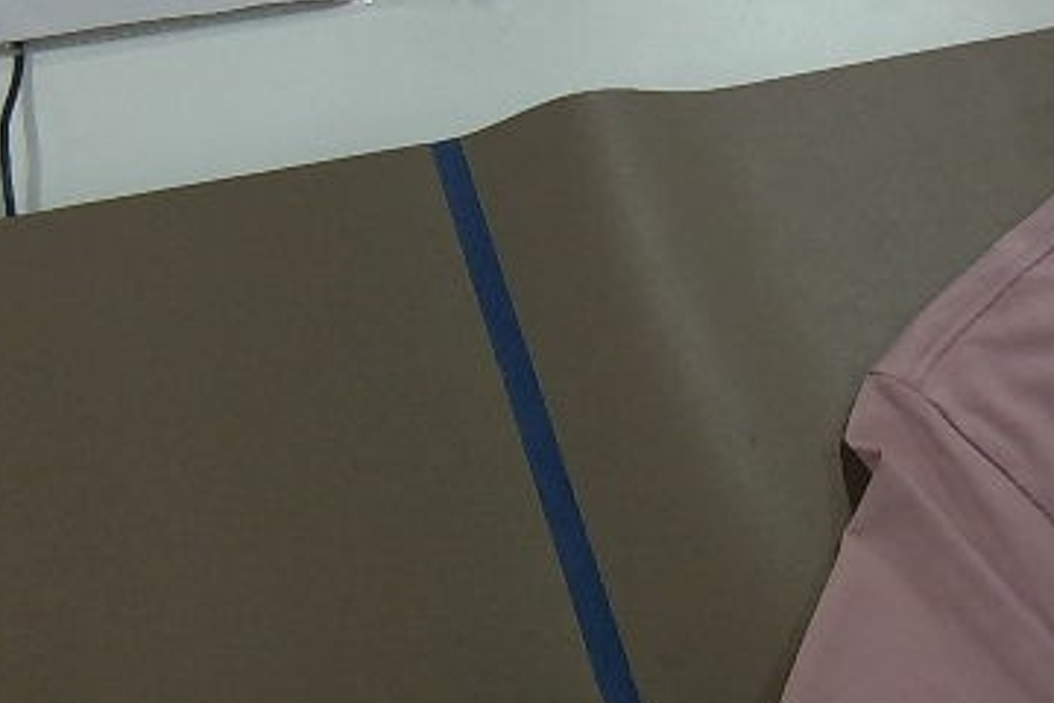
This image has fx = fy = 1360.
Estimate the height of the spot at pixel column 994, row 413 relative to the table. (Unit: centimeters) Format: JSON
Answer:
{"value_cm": 0.0}
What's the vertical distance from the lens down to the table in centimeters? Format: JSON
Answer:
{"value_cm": 37.0}
